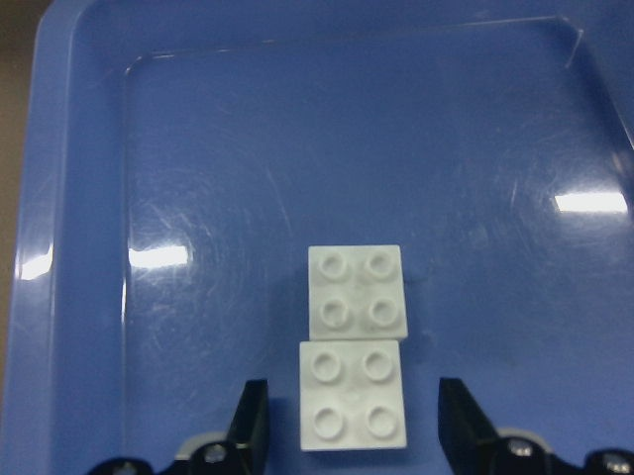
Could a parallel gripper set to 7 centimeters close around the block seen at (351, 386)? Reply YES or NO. YES
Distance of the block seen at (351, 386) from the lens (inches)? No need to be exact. About 6 inches.
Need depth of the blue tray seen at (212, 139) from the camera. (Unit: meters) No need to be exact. 0.20 meters.
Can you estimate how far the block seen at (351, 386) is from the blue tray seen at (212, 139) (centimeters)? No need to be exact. roughly 12 centimeters
